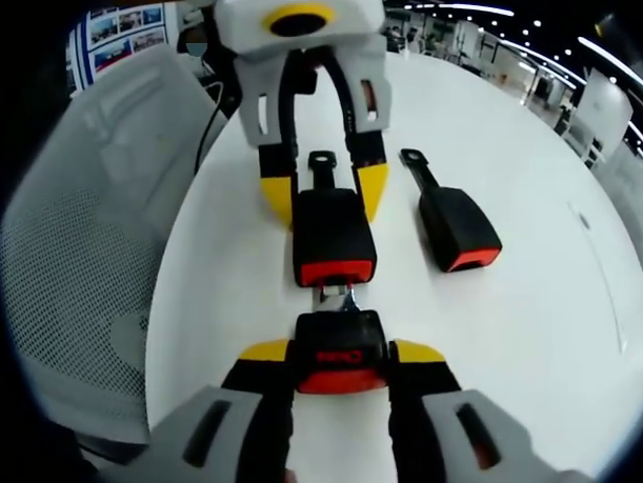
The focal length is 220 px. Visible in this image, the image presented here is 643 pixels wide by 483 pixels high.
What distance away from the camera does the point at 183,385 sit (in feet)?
0.35

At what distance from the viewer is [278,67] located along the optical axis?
0.10 m

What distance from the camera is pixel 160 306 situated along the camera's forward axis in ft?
0.45

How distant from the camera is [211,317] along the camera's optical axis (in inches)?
5.32

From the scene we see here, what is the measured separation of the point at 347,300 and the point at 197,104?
0.34m

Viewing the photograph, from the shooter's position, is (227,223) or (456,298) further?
(227,223)

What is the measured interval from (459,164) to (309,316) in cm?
24.6

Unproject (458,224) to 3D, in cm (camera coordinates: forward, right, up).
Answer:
(13.9, 9.8, 1.3)

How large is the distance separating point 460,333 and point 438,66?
3.861ft

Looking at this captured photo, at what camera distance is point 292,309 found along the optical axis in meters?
0.14

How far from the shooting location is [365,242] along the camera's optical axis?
0.14m

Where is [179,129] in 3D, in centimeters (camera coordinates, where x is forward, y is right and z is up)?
(22.3, -18.9, 14.7)

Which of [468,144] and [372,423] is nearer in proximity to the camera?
[372,423]

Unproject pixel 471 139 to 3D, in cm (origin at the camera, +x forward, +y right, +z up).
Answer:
(26.9, 23.7, 16.5)

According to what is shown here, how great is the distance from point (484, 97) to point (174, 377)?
94.1cm

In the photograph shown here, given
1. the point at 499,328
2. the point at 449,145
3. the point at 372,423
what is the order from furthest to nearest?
the point at 449,145
the point at 499,328
the point at 372,423

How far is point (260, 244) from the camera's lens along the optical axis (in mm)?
167

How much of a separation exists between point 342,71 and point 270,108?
0.161 feet

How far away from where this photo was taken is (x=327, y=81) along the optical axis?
1.337 feet

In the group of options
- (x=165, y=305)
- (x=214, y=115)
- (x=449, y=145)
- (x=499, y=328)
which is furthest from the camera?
(x=214, y=115)

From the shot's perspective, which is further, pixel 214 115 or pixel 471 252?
pixel 214 115

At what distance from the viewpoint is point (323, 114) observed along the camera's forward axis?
0.29 metres

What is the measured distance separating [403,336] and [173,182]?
0.917ft
